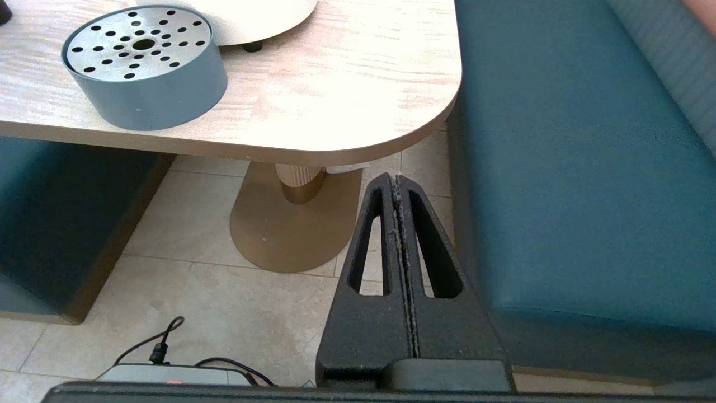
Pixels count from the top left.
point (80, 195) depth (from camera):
33 inches.
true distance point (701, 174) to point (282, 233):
40 inches.
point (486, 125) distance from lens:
30 inches.
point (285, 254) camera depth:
42 inches.
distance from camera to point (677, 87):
34 inches.
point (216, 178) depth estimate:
47 inches.
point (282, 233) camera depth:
44 inches.
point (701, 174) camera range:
27 inches.
